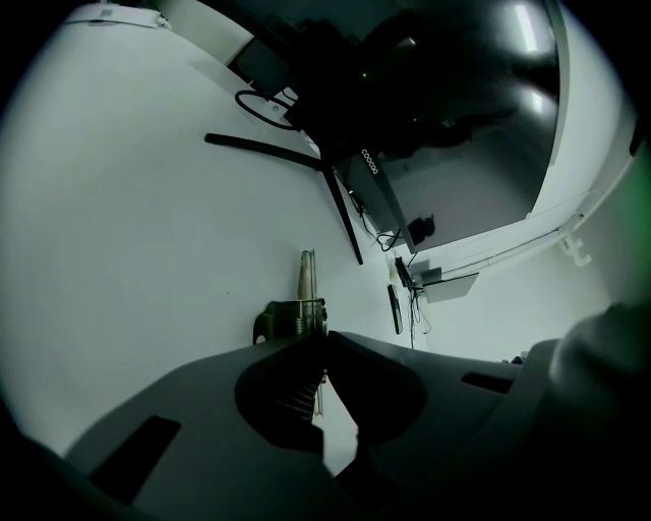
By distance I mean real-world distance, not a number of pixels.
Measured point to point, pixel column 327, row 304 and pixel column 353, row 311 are 7.3 centimeters apart.
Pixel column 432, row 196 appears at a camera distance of 23.2 centimeters.
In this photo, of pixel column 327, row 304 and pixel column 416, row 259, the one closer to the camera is pixel column 327, row 304.
